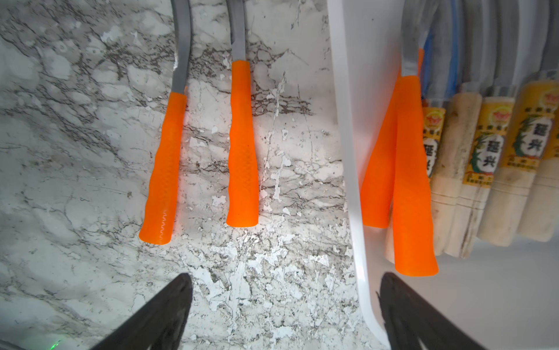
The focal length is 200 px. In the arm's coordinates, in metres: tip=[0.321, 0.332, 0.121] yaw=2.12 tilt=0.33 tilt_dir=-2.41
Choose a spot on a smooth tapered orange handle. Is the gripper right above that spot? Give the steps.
Smooth tapered orange handle: at (243, 168)
Going straight down, the gripper lands at: (288, 209)
Error right in the image ≈ -0.043 m
Error up in the image ≈ 0.041 m
Image right, in the arm's axes = (cos(yaw), sin(yaw)) = (cos(2.12), sin(2.12)) = (-0.522, 0.853)
Image up, in the arm's axes = (-sin(yaw), cos(yaw)) = (-0.853, -0.522)
Move = error right × image right + error up × image up = -0.043 × (-0.522, 0.853) + 0.041 × (-0.853, -0.522) = (-0.013, -0.058) m
Target = tip + move = (0.321, 0.332) + (-0.013, -0.058) = (0.308, 0.274) m
Length of the move = √((-0.013)² + (-0.058)²) = 0.059 m
Lined up (within 0.02 m)? 0.059 ≥ 0.02, so no
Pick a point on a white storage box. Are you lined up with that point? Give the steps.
White storage box: at (495, 292)
Going straight down, the gripper lands at: (288, 209)
Error right in the image ≈ 0.195 m
Error up in the image ≈ -0.064 m
Image right, in the arm's axes = (cos(yaw), sin(yaw)) = (cos(2.12), sin(2.12)) = (-0.522, 0.853)
Image up, in the arm's axes = (-sin(yaw), cos(yaw)) = (-0.853, -0.522)
Move = error right × image right + error up × image up = 0.195 × (-0.522, 0.853) + (-0.064) × (-0.853, -0.522) = (-0.047, 0.200) m
Target = tip + move = (0.321, 0.332) + (-0.047, 0.200) = (0.274, 0.532) m
Length of the move = √((-0.047)² + 0.200²) = 0.205 m
Lined up (within 0.02 m)? 0.205 ≥ 0.02, so no
